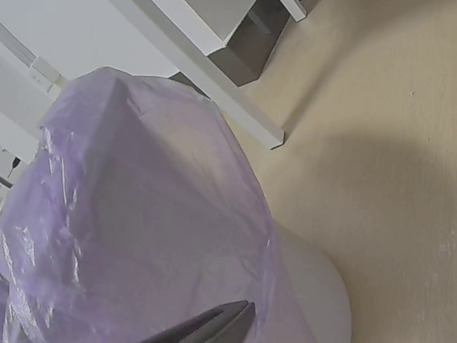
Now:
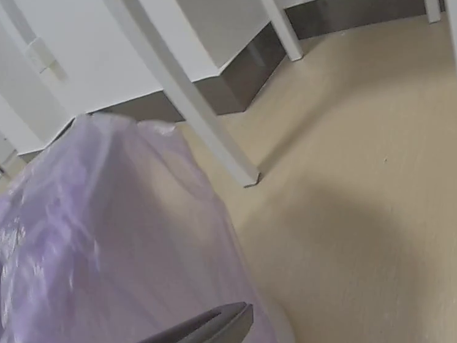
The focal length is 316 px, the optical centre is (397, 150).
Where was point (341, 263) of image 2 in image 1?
[385, 202]
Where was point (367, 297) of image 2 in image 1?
[419, 233]
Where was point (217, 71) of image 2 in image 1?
[222, 43]
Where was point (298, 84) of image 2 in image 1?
[307, 42]
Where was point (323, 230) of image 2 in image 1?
[360, 174]
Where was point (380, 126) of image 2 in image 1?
[401, 62]
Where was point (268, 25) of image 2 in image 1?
out of view
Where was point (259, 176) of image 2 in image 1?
[284, 135]
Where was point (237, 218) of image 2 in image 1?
[270, 181]
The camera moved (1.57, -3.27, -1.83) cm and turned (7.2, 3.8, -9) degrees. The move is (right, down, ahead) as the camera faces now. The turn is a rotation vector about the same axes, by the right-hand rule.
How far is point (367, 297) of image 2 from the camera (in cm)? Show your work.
In image 1: (419, 233)
Lens distortion: too large to triangulate
Depth ≈ 29.2 cm
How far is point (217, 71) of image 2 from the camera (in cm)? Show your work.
In image 1: (222, 43)
Lens distortion: too large to triangulate
Depth ≈ 54.7 cm
